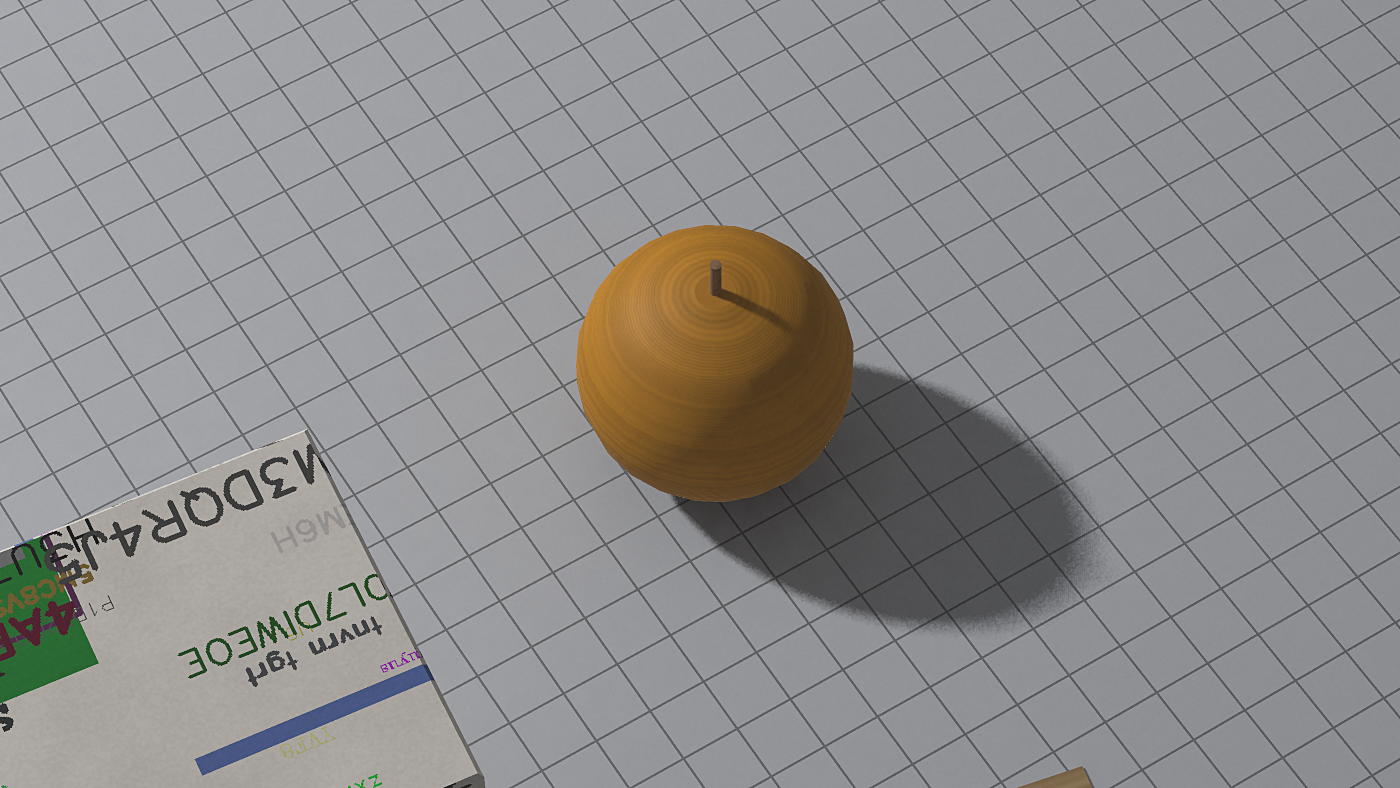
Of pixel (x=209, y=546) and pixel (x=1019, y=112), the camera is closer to pixel (x=209, y=546).
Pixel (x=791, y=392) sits 84.9 centimetres from the camera.
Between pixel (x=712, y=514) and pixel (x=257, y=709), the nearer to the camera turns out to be pixel (x=257, y=709).
